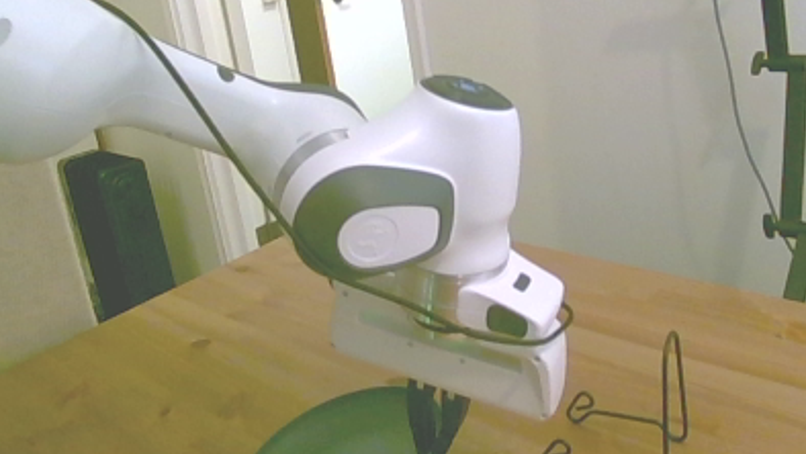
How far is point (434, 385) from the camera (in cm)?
64.7
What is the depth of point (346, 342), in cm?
65.8
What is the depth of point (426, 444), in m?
0.670
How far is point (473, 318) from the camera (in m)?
0.579
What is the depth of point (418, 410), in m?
0.661
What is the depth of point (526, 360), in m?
0.597
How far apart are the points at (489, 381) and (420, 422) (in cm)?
9.0
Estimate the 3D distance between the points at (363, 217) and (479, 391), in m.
0.207
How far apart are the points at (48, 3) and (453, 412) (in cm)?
43.5
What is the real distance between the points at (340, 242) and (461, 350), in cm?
17.2
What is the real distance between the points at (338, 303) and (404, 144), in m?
0.194
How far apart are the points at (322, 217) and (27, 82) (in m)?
0.183
